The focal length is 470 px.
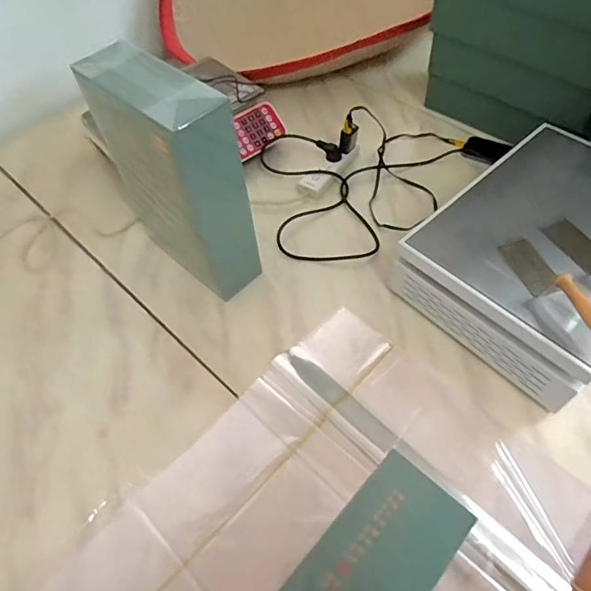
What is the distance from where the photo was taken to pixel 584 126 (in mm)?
894

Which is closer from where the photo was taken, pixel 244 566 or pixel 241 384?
pixel 244 566

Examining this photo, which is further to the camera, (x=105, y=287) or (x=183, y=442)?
(x=105, y=287)

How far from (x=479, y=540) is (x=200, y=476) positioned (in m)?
0.379

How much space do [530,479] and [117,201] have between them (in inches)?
35.26

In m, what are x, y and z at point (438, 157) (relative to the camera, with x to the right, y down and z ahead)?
(0.309, -0.298, 1.014)

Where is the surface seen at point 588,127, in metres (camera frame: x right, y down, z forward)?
(0.550, -0.316, 0.883)

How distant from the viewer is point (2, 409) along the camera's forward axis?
0.745 meters

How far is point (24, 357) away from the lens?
0.801 meters

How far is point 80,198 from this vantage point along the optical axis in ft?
3.125

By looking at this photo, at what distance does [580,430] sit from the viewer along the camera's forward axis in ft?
2.206

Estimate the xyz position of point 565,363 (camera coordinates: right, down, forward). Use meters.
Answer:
(0.346, 0.087, 0.601)

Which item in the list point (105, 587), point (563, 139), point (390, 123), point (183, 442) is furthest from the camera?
point (390, 123)

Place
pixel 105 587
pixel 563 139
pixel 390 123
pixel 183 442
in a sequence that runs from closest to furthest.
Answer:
pixel 105 587 → pixel 183 442 → pixel 563 139 → pixel 390 123

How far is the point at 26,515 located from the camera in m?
0.653

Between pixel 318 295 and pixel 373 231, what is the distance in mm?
181

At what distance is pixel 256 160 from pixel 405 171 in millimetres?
322

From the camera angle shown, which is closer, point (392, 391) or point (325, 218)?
point (392, 391)

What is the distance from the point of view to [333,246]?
900 millimetres

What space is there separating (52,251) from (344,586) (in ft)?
2.673

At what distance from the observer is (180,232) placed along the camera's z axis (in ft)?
2.549

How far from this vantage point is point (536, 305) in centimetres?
64.1

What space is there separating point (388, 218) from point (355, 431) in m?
0.438
